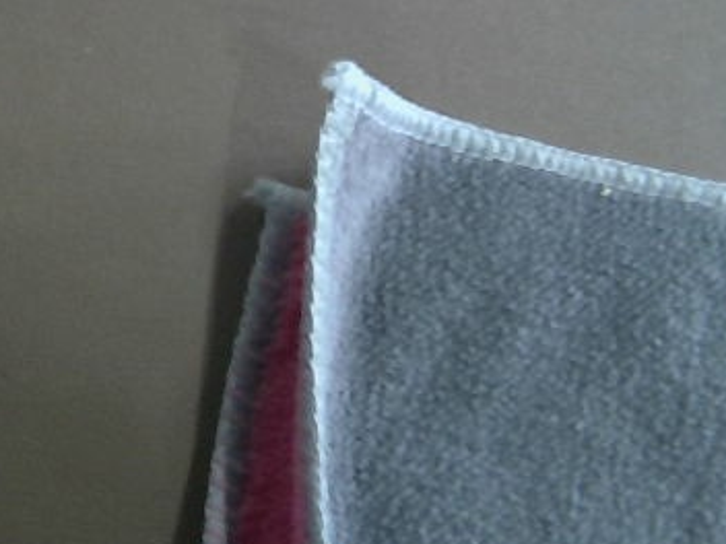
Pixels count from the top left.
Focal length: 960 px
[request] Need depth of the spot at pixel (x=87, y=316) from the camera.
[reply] 16.8 cm
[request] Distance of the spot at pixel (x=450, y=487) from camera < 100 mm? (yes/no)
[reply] no
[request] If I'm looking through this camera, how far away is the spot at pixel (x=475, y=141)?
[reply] 19.1 cm
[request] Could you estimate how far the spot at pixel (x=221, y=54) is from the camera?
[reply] 17.9 cm
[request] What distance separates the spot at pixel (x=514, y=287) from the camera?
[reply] 19.2 cm
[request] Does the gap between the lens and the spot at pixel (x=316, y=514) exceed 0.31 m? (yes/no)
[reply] no
